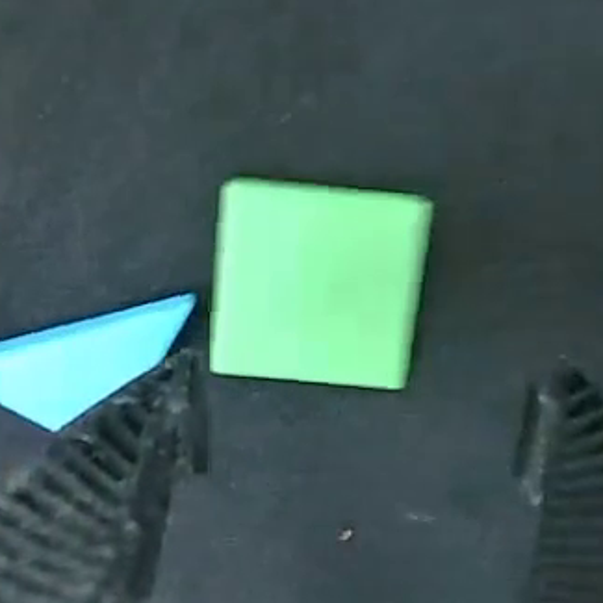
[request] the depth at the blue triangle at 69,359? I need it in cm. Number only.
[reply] 15.4
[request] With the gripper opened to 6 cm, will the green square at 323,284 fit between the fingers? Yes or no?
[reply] yes
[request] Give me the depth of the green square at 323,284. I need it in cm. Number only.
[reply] 14.8
